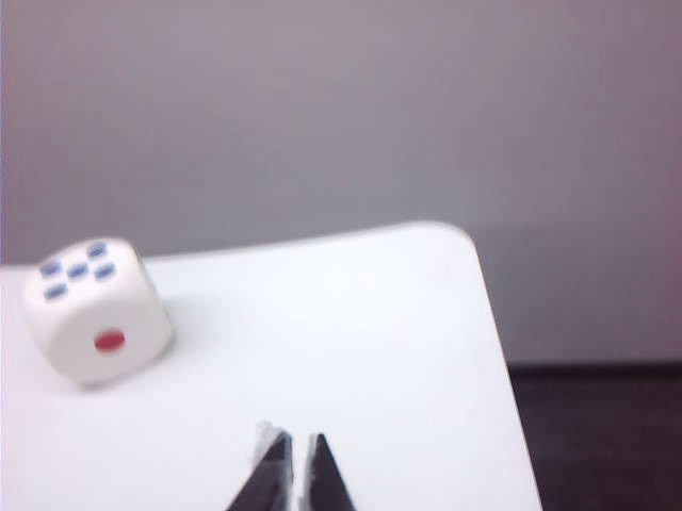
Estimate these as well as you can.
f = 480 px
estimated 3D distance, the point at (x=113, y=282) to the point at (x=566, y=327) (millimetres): 909
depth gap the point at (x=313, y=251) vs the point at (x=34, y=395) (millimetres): 100
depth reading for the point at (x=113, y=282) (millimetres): 346
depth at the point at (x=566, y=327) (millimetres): 1001
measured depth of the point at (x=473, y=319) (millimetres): 381
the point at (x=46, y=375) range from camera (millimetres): 397
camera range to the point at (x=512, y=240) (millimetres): 867
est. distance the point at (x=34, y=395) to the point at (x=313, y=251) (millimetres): 260
